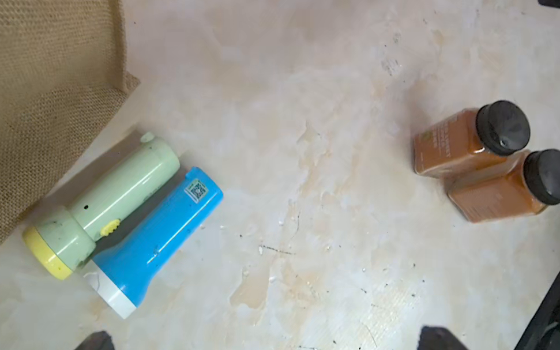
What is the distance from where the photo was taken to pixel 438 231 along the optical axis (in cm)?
41.3

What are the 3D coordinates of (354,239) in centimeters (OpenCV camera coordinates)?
(7.2, 5.6, 38.4)

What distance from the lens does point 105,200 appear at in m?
0.291

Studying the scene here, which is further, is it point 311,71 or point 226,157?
point 311,71

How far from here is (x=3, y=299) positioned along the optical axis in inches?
11.44

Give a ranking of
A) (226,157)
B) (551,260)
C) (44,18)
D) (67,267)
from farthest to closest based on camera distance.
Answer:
(551,260)
(226,157)
(67,267)
(44,18)

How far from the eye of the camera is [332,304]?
1.198ft

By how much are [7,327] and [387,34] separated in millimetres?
450

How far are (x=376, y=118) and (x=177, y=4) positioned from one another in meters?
0.238

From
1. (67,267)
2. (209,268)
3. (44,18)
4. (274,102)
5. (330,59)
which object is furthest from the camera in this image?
(330,59)

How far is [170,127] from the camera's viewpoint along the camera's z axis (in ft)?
1.157

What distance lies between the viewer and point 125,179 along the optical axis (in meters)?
0.300

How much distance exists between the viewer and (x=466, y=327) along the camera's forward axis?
40.0 cm

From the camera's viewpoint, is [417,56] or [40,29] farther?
[417,56]

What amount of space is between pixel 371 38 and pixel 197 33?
0.199 metres

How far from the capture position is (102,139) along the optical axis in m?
0.332

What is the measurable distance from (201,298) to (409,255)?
20.6 centimetres

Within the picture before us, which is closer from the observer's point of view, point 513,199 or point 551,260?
point 513,199

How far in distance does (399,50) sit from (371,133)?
11.0cm

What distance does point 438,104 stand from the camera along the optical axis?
44.8cm

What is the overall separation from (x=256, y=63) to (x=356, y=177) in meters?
0.149

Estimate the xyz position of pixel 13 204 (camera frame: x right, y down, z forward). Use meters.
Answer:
(-0.203, 0.020, 0.288)

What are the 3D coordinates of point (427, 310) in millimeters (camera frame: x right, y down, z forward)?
(142, 120, 391)
